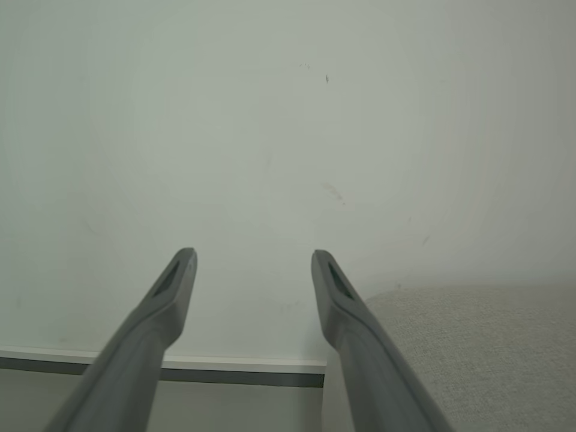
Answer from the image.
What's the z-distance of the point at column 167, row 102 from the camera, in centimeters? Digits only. 43.5
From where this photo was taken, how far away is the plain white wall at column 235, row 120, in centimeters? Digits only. 44.7
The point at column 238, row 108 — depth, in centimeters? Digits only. 44.1
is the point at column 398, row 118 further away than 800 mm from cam nope
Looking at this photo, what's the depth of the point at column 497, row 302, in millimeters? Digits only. 348
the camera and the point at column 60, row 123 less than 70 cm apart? yep
